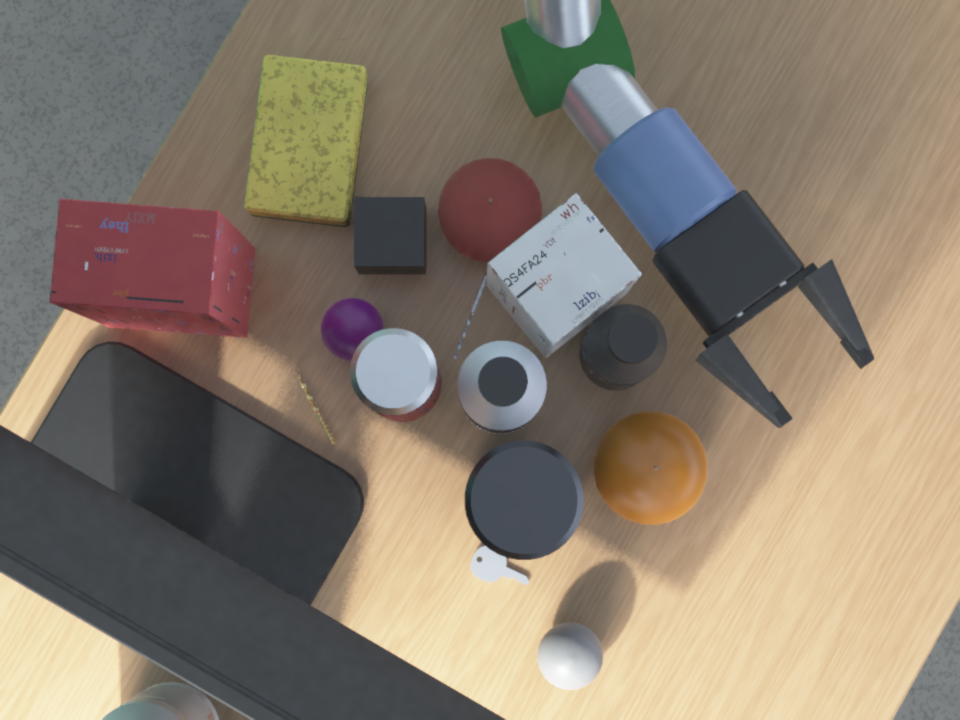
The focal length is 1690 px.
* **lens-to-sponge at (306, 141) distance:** 1.141 metres
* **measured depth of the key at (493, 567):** 1.146 metres
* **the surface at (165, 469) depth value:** 1.144 metres
